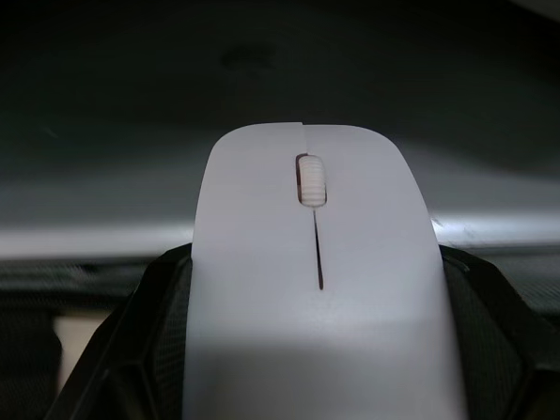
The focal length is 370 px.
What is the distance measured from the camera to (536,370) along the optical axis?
0.186ft

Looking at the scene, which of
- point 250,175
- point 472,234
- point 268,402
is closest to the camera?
point 268,402

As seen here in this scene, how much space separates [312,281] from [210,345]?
0.082 ft

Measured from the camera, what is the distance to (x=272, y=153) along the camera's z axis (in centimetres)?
9.9

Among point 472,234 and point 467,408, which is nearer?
point 467,408

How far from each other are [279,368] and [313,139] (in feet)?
0.196

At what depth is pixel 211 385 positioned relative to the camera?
2.76 inches

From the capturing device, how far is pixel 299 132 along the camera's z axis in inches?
4.10

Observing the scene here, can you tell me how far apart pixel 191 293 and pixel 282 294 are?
0.066 ft

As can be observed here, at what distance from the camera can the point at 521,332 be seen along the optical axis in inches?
2.43

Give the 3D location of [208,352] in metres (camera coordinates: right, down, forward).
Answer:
(-0.014, 0.029, 0.073)

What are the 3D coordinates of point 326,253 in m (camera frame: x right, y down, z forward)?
(0.010, 0.010, 0.082)

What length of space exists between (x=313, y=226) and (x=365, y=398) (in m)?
0.037

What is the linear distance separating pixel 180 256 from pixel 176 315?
15 mm

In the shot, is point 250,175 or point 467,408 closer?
point 467,408

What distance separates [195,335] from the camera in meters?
0.075

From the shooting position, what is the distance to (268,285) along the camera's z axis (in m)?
0.080

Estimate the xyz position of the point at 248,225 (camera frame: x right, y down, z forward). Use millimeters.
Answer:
(-7, 4, 87)

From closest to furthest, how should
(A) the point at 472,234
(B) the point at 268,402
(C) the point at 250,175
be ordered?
(B) the point at 268,402, (C) the point at 250,175, (A) the point at 472,234

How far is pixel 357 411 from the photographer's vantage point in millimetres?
69

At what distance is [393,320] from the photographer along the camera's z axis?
76 millimetres

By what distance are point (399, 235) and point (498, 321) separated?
2.7 cm
